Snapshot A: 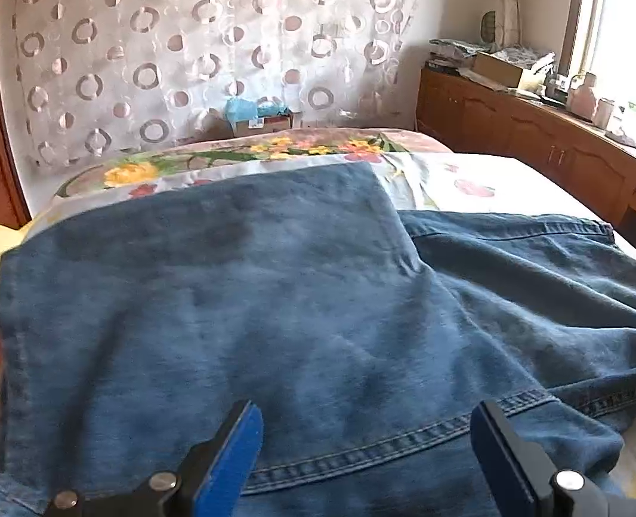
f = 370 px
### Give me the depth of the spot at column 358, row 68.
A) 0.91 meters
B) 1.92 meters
B

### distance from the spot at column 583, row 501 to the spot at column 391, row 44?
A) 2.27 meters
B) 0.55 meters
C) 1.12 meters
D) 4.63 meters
A

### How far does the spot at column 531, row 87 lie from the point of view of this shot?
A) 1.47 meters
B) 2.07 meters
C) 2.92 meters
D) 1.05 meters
A

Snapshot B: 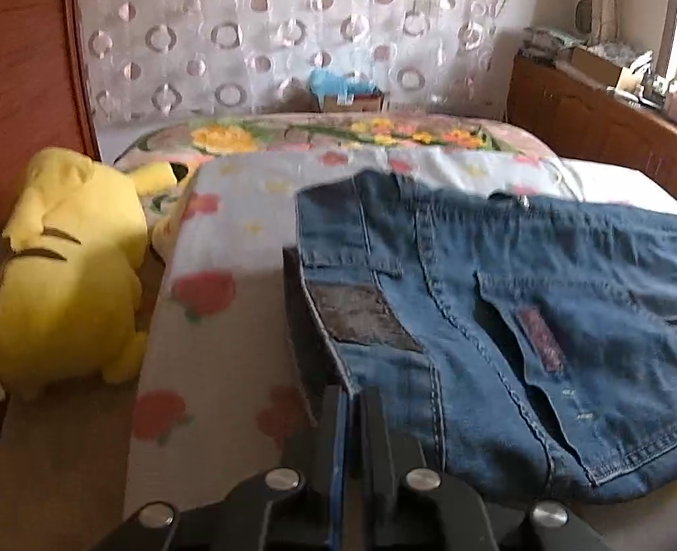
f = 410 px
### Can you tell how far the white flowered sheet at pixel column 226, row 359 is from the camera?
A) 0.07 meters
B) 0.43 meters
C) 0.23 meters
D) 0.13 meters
C

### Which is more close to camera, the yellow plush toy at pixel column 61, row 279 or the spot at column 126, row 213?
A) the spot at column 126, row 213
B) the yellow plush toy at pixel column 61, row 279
B

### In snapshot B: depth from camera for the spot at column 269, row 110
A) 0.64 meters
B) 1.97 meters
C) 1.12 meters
B

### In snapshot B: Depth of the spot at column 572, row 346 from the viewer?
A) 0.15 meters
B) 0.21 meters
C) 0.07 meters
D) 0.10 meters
B

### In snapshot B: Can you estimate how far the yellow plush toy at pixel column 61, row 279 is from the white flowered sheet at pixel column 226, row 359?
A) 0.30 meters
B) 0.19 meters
A

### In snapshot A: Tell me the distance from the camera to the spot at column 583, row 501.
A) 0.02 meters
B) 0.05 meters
B

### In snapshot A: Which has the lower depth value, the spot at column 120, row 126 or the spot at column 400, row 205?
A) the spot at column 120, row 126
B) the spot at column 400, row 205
B

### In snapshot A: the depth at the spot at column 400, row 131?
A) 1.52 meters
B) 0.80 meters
A

